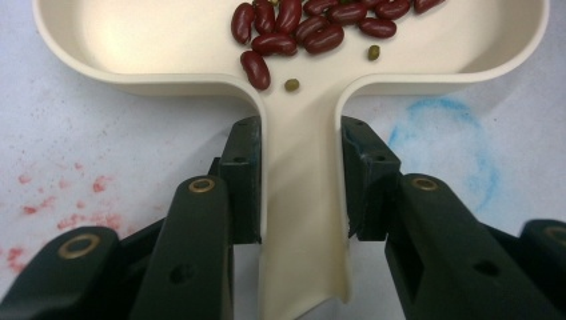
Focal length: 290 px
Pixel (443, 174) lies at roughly 11.2 centimeters from the camera.
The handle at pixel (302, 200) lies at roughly 10.2 centimeters from the camera.
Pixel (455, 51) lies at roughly 11.6 centimeters from the camera.
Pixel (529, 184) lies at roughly 11.3 centimeters from the camera.
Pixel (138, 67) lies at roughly 10.9 centimeters from the camera.
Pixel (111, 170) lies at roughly 10.6 centimeters from the camera.
